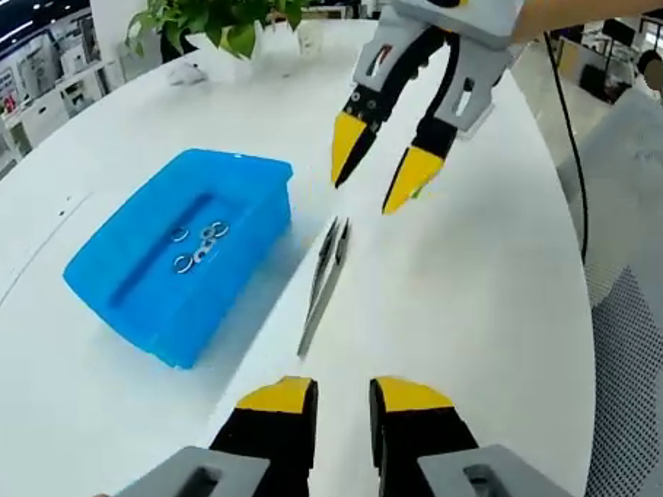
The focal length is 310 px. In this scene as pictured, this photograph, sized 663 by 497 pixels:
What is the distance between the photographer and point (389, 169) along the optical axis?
30.5 centimetres

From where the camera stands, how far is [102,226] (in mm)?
192

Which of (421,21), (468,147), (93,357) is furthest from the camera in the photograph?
(468,147)

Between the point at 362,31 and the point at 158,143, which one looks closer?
the point at 158,143

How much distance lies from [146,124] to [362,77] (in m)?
0.482

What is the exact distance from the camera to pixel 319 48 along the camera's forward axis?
64.3 centimetres

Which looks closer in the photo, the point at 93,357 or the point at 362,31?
the point at 93,357

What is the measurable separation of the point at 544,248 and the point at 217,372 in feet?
0.897

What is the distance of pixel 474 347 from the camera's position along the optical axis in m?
0.174

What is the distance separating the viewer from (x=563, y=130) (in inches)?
77.39

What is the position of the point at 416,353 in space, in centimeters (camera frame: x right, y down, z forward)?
(5.1, 6.5, 17.6)

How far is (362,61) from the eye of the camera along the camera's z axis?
0.170 m

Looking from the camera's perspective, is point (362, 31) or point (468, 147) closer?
point (468, 147)

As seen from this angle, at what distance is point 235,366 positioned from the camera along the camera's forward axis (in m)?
0.176

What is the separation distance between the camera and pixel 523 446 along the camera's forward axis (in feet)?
0.409

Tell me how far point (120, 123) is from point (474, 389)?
725 mm

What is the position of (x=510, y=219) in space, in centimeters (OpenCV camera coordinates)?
(16.6, -2.6, 24.9)

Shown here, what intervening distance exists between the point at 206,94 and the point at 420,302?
22.69 inches

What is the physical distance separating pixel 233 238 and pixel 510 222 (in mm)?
233

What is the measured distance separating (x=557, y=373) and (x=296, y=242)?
21.9 centimetres

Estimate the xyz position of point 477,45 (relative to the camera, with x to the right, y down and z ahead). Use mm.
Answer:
(87, -121, 139)

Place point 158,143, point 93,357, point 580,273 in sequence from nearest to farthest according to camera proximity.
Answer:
point 93,357 → point 580,273 → point 158,143

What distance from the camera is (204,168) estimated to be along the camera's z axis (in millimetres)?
264
